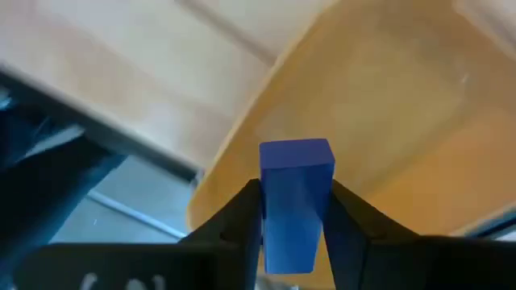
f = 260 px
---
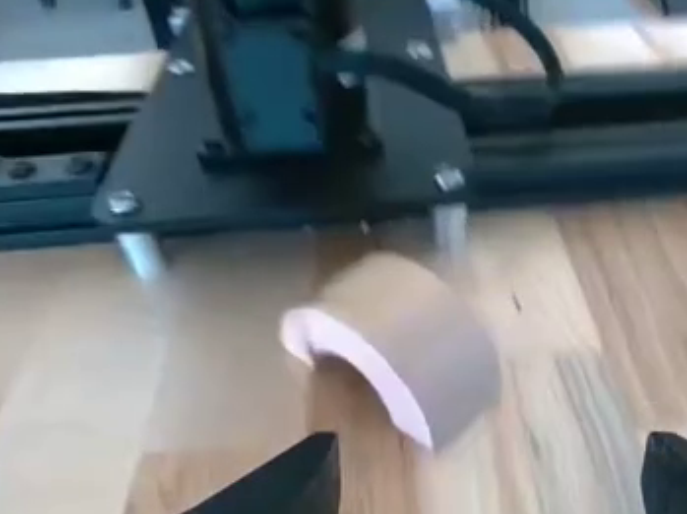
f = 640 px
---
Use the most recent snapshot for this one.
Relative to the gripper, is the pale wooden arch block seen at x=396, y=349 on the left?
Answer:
yes
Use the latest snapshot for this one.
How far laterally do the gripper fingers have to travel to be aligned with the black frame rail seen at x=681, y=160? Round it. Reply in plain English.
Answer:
To line the gripper up with the black frame rail seen at x=681, y=160, it needs to move 8cm to the right.
